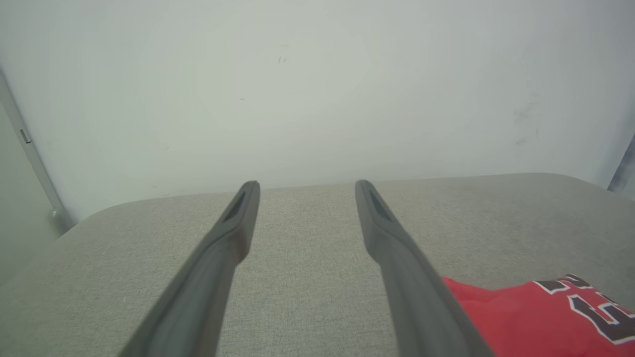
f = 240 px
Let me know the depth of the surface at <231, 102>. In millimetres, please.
It's about 608 millimetres away.
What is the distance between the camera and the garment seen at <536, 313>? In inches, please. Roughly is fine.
The garment seen at <536, 313> sits about 7 inches away.
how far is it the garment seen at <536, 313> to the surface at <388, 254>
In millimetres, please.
The distance is about 218 millimetres.
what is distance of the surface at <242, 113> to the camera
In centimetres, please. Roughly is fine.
Looks like 62 centimetres.
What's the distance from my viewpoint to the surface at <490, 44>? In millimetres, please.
Its depth is about 630 millimetres.
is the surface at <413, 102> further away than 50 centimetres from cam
Yes.
